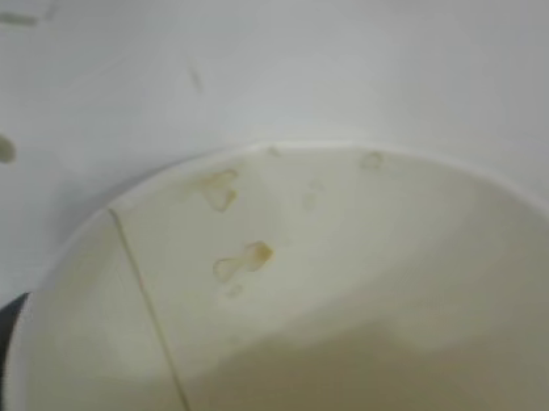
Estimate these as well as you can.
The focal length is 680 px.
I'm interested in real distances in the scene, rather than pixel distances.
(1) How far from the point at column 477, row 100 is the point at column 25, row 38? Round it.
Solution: I'd say 9 centimetres.
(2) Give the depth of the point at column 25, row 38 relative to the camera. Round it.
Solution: The depth is 14 centimetres.
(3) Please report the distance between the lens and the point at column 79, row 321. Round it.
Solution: 12 centimetres.
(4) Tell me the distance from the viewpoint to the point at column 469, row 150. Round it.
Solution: That's 14 centimetres.
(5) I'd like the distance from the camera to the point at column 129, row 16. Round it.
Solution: Somewhere near 13 centimetres.
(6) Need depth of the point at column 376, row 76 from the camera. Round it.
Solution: 13 centimetres or so.
